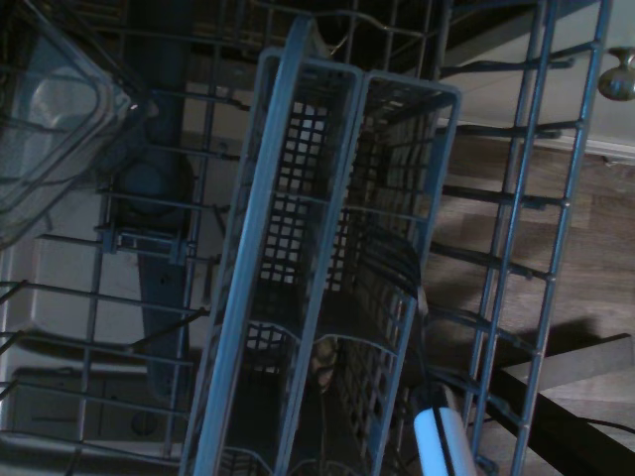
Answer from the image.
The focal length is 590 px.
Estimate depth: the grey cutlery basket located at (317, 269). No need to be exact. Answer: I'd say 25 cm.
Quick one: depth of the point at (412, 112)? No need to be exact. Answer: Its depth is about 32 cm.
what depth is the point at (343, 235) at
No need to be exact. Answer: 38 cm.
